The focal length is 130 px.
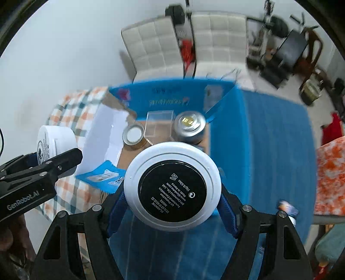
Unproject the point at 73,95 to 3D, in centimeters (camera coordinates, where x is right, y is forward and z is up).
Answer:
(-55.6, 56.3, 28.9)

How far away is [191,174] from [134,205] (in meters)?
0.04

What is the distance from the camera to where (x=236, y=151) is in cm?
21.4

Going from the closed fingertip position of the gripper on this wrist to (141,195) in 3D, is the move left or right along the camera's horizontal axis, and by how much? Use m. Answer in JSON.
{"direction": "left", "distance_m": 0.021}

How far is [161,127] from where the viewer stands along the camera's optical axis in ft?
0.98

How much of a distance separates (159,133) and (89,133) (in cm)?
17.8

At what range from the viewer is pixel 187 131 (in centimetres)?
28.1

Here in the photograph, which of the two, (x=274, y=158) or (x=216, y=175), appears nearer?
(x=216, y=175)

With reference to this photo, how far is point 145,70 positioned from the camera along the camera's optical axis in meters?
0.99

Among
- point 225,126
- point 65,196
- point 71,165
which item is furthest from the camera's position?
point 65,196

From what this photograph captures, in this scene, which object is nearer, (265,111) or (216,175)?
(216,175)

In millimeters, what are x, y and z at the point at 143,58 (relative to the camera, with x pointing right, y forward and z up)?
(-227, 893, 718)

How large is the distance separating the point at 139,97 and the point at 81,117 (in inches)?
13.58

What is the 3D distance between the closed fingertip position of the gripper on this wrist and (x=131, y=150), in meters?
0.26

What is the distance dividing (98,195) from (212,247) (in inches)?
13.48

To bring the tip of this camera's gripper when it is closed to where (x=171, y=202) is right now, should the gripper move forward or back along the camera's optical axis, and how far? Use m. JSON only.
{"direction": "back", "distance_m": 0.051}

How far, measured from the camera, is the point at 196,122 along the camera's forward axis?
0.929 feet

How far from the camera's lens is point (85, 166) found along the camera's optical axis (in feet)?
0.90

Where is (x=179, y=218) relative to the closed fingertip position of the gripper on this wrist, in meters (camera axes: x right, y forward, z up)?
(0.004, -0.052, -0.011)

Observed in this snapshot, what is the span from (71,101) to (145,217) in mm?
747

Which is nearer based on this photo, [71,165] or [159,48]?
[71,165]

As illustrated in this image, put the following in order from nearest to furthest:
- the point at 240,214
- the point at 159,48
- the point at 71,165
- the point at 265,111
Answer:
the point at 240,214, the point at 71,165, the point at 265,111, the point at 159,48

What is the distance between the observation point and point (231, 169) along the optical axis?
21.8 centimetres

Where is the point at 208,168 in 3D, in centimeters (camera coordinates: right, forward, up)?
(2.3, 8.1, -1.4)

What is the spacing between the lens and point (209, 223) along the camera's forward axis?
256 mm

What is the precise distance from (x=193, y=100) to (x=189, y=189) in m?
0.27

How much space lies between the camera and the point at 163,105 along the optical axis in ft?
1.11
